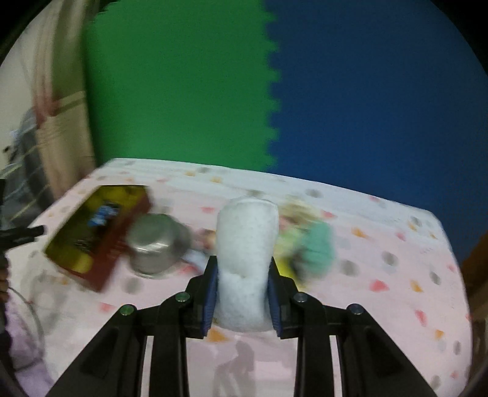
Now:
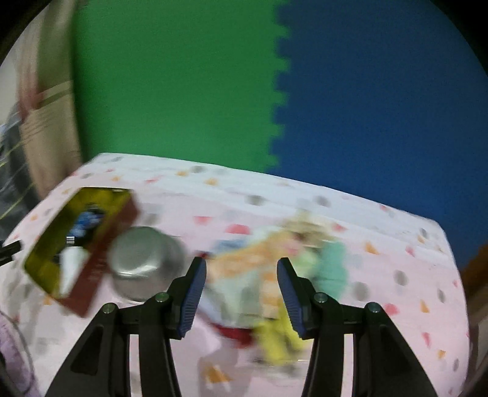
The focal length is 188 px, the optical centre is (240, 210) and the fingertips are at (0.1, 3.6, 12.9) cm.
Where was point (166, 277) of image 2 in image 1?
[176, 253]
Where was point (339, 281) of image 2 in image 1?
[326, 256]
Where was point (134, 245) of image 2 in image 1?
[149, 228]
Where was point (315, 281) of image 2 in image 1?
[301, 252]
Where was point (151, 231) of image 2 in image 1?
[164, 217]
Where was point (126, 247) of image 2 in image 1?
[142, 229]
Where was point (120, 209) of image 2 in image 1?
[135, 203]
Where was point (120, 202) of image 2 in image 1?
[135, 198]
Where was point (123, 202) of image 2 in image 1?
[138, 198]
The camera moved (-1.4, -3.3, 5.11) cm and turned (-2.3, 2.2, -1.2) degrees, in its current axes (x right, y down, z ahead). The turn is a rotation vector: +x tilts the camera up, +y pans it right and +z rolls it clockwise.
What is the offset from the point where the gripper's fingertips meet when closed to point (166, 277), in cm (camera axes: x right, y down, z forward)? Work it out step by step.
In image 1: (176, 253)
Lens distortion: too large to triangulate
Estimated depth ≈ 21.2 cm
Right of the camera ≈ -9.3 cm
Down from the camera ≈ 8.3 cm
From the fingertips = (right, down, depth) − fingertips = (-9.3, 8.3, 21.2) − (0.1, 3.6, 12.9) = (-9.4, 4.7, 8.3) cm
Between the fingers? no
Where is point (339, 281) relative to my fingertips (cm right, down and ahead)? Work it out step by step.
In image 1: (326, 256)
Lens distortion: too large to triangulate
Estimated depth ≈ 19.7 cm
Right of the camera ≈ 12.2 cm
Down from the camera ≈ 8.8 cm
From the fingertips = (right, down, depth) − fingertips = (12.2, 8.8, 19.7) − (0.1, 3.6, 12.9) = (12.1, 5.2, 6.8) cm
Between the fingers? no
